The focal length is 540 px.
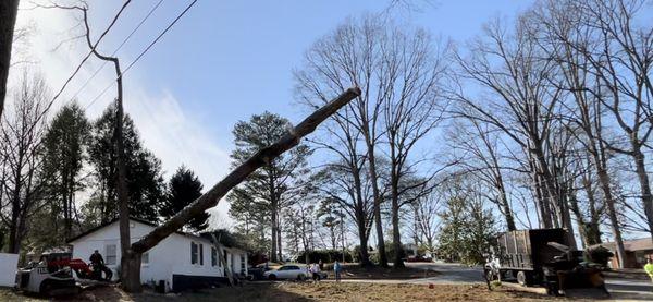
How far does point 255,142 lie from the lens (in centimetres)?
5556

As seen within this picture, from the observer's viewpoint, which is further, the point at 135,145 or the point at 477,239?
the point at 135,145

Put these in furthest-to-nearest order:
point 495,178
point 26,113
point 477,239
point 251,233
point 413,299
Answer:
point 251,233, point 495,178, point 26,113, point 477,239, point 413,299

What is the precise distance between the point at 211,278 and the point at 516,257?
1703 cm

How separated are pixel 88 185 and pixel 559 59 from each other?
1454 inches

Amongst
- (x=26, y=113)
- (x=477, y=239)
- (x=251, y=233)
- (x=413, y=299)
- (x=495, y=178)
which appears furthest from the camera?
(x=251, y=233)

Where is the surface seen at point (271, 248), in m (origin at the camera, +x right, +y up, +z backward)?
(-6.30, -11.10, -61.53)

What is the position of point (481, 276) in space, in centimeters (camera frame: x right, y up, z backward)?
(984, -794, -3406)

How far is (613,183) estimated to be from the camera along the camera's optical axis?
33.6 m

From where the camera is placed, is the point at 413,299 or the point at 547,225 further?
the point at 547,225

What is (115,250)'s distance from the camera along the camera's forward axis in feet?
88.8

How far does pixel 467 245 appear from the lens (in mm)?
24109

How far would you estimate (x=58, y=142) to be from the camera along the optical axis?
41781 mm

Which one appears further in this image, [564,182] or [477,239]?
[564,182]

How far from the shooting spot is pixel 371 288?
22.5 meters

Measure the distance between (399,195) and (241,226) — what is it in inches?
837

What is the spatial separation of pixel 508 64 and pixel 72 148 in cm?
3382

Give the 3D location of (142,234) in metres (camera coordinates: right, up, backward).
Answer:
(-9.37, -4.26, -27.28)

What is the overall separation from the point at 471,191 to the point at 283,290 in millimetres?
21834

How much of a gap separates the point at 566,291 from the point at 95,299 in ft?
54.4

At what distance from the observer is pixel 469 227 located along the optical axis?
79.4 feet

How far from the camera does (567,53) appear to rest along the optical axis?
27688 mm

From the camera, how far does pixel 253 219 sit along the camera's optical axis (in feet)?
192
